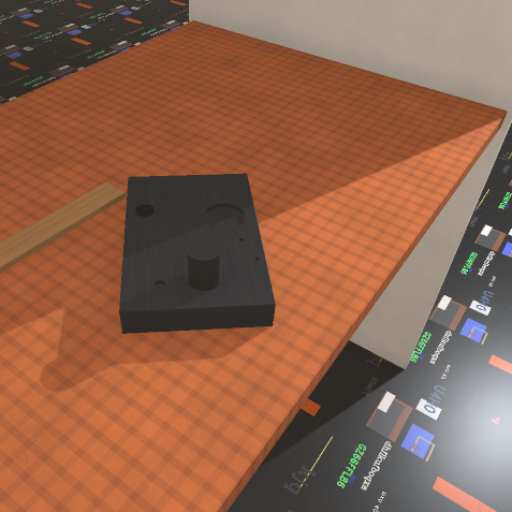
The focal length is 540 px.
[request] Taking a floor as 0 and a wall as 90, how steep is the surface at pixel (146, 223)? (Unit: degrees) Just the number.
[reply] 0
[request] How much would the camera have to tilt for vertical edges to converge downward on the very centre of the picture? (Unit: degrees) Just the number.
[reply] 48
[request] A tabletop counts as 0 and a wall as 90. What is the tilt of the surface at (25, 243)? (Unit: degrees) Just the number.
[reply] 0
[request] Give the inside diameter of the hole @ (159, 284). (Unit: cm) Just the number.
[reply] 1.1
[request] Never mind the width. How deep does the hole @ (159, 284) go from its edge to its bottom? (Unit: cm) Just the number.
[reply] 0.4
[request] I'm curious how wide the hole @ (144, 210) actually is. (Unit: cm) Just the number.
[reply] 2.2
